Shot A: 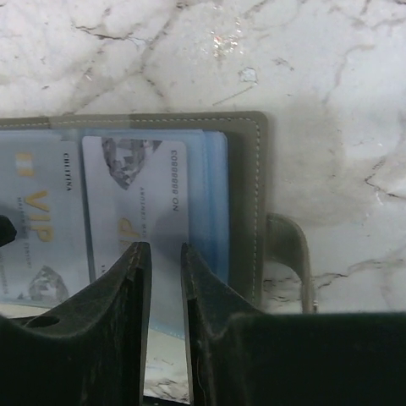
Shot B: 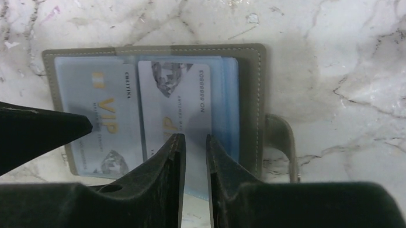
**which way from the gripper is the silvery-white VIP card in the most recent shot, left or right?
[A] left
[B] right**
[A]

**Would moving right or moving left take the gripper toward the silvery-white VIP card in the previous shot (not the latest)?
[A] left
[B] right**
[A]

